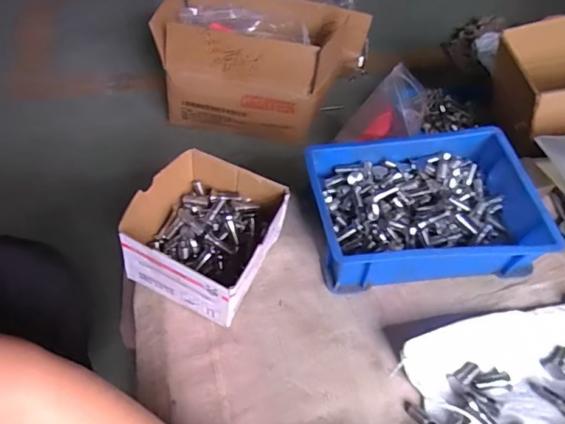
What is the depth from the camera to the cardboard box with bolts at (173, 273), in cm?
51.4
